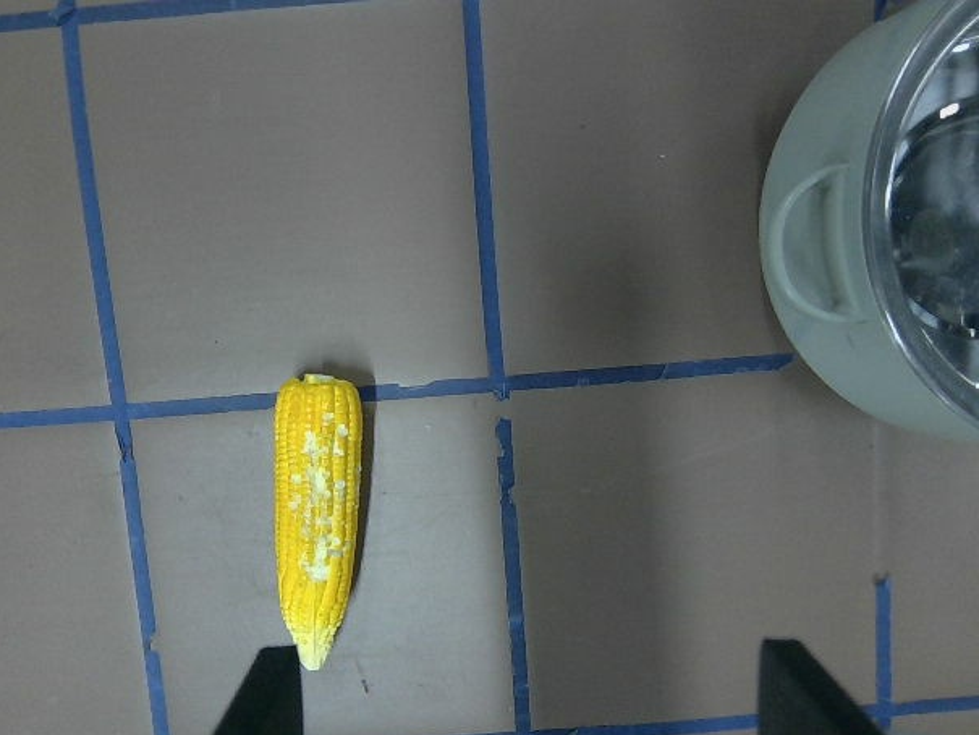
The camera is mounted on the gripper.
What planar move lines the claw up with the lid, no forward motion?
Go 23.8 cm right and 14.1 cm up.
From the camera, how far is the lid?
Its depth is about 41.4 cm.
